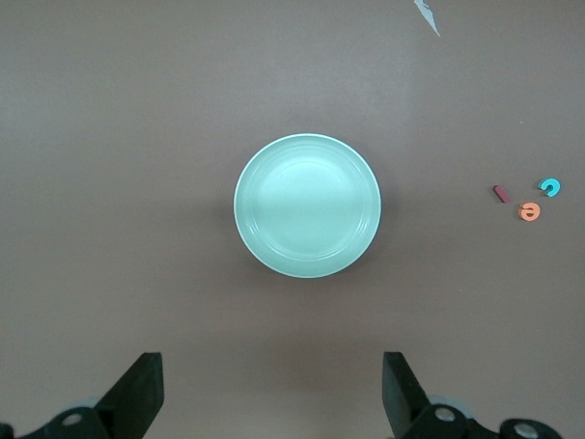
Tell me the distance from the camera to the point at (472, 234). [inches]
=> Estimated at 20.5 in.
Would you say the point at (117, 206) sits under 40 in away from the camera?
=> yes
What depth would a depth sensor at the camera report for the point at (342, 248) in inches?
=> It's 20.6 in away.
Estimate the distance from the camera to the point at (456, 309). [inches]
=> About 21.4 in.
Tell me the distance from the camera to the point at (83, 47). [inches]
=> The depth is 19.7 in.
